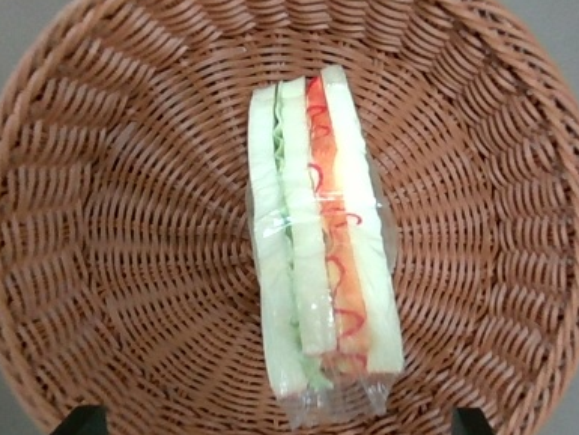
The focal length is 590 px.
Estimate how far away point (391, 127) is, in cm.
29.8
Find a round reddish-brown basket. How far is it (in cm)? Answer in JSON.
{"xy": [113, 160], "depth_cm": 30.2}
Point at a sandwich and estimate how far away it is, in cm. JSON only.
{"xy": [319, 243], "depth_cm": 21.9}
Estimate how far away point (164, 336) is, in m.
0.32
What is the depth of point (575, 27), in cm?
30.9
